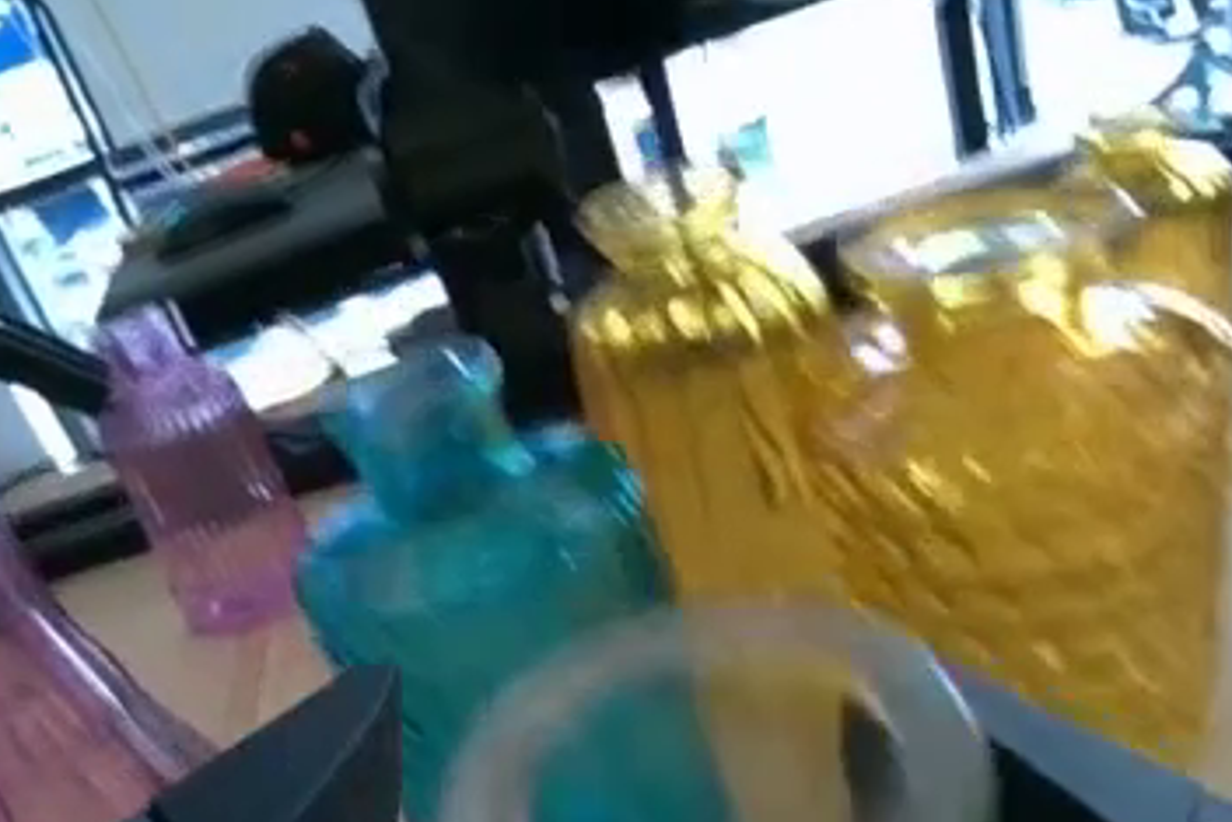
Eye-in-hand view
Which way should the yellow vase @ (1030, 435) slide to reach the nearer side edge of the photo, left or right?
right

Imagine walking toward the camera from a point far beyond both objects along its line of sight. Which would you reach first, the yellow vase @ (1030, 435) or the ribbed pink vase @ (183, 435)?
the ribbed pink vase

If this photo were flipped left to right, would the teal vase @ (481, 561) appear to the right or left of the ribbed pink vase @ (183, 435)?
left

